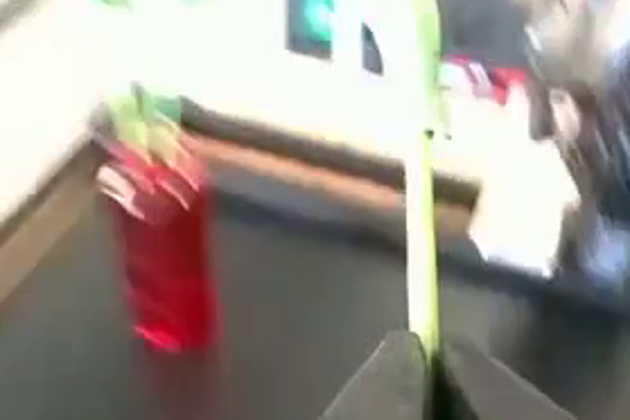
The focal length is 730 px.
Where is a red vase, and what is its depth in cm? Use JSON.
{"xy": [152, 190], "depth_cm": 35.2}
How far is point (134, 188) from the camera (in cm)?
35.2
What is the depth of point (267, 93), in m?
0.602
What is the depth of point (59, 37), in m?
2.230
